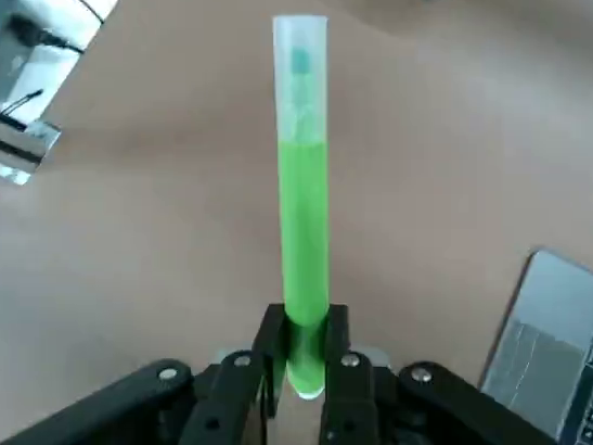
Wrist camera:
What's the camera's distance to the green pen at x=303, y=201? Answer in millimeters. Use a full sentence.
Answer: From where the picture was taken, the green pen at x=303, y=201 is about 123 mm away.
